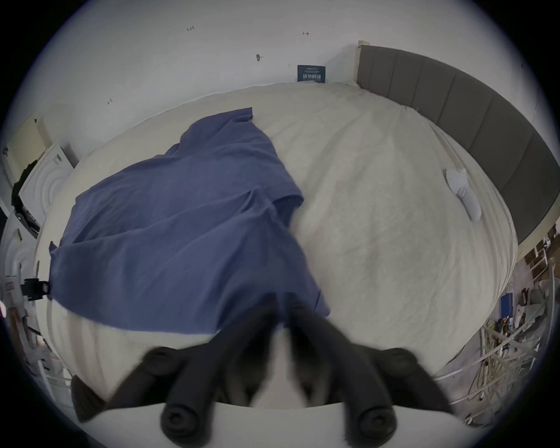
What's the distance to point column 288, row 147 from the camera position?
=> 240 mm
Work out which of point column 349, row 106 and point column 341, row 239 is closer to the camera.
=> point column 341, row 239
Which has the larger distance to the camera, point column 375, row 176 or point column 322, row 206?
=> point column 375, row 176
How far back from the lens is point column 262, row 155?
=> 216 mm
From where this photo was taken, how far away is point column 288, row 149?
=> 237 mm
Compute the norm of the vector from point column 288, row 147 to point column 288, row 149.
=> 6 mm
